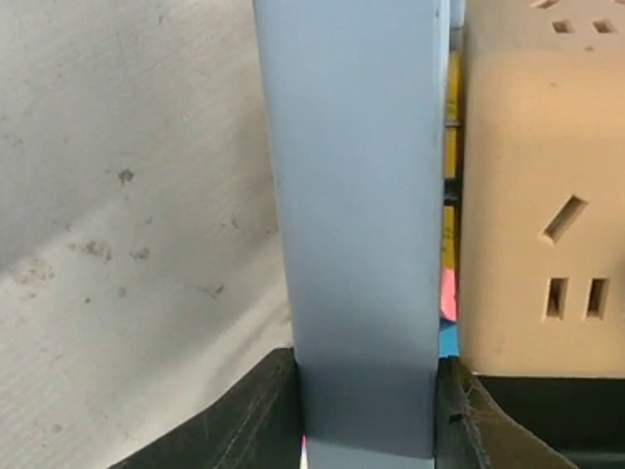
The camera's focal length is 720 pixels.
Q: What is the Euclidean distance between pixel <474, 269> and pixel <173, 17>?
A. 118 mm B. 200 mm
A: A.
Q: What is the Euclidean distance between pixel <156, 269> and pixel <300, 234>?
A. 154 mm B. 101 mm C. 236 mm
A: B.
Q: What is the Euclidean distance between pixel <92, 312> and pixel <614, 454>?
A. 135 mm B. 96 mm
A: A.
